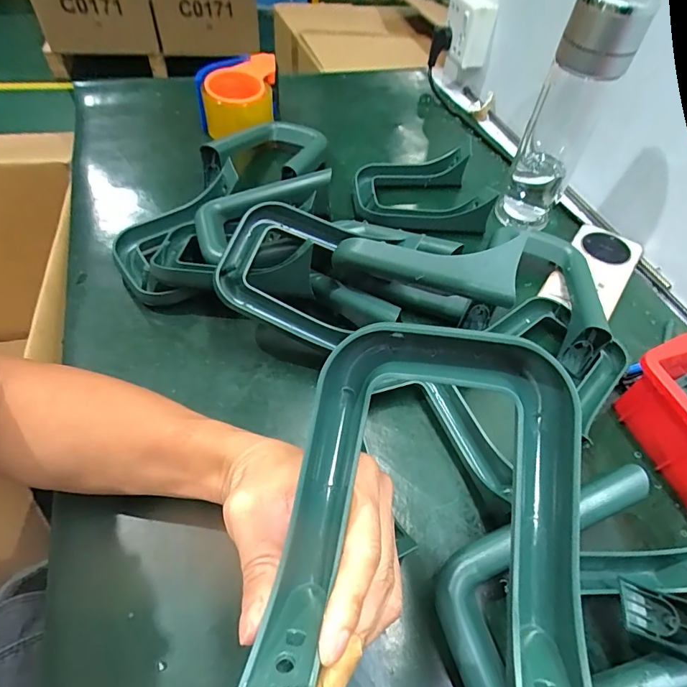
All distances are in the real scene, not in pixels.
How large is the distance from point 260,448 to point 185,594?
0.411 ft

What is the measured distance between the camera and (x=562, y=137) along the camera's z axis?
488 millimetres

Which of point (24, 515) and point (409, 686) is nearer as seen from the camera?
point (409, 686)

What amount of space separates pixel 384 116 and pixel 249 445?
2.160ft

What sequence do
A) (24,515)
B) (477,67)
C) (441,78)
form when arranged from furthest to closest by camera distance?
(441,78)
(477,67)
(24,515)

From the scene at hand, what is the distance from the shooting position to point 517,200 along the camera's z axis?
1.845 ft

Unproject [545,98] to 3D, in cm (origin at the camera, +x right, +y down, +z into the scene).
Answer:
(22.0, -26.6, 45.9)

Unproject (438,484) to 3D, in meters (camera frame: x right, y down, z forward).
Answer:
(0.076, 0.112, 0.336)

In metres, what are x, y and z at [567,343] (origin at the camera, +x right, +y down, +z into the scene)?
(0.213, 0.000, 0.399)

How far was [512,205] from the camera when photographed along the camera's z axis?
22.22 inches

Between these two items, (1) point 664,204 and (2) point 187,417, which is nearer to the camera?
(2) point 187,417

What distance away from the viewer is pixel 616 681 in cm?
23.7

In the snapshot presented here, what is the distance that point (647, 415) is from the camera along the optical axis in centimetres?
35.0

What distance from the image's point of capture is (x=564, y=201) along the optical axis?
0.549m

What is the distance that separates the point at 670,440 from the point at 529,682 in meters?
0.266

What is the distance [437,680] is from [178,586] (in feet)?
0.584

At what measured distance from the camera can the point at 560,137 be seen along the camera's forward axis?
1.602ft

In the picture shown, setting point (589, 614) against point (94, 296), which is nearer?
point (589, 614)

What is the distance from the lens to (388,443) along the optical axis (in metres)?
0.356

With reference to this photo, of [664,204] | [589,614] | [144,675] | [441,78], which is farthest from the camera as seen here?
[441,78]

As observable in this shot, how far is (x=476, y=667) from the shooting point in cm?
24.1

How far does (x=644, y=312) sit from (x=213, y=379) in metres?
0.457

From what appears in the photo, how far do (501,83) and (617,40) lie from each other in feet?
1.352
